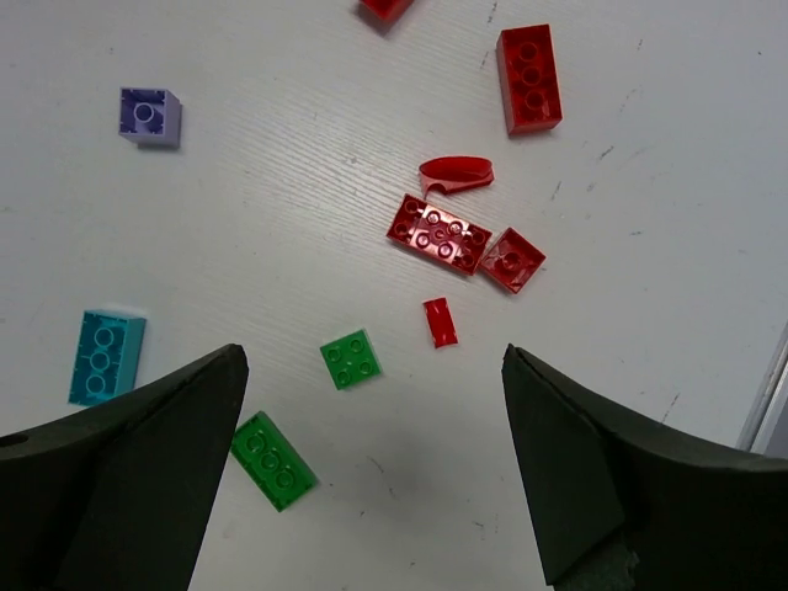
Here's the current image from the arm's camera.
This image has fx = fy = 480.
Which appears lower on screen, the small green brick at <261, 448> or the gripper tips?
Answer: the small green brick at <261, 448>
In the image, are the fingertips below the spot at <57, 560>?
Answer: no
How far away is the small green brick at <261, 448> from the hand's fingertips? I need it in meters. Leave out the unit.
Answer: 0.215
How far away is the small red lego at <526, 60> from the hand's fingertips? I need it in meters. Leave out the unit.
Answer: 0.257
